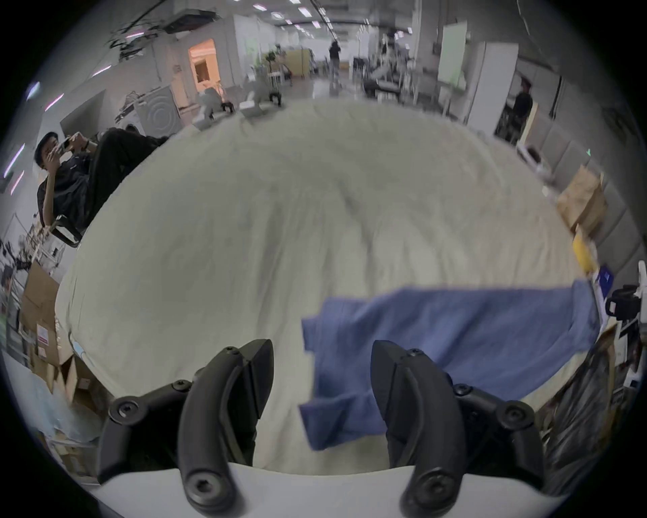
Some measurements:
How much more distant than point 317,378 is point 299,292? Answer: Point 299,292 is 4.6 cm farther back.
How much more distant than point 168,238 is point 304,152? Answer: Point 304,152 is 11.8 cm farther back.
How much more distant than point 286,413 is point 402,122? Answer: Point 402,122 is 38.6 cm farther back.
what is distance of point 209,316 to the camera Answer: 18.0 cm from the camera.
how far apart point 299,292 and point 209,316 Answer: Around 10.5 cm.
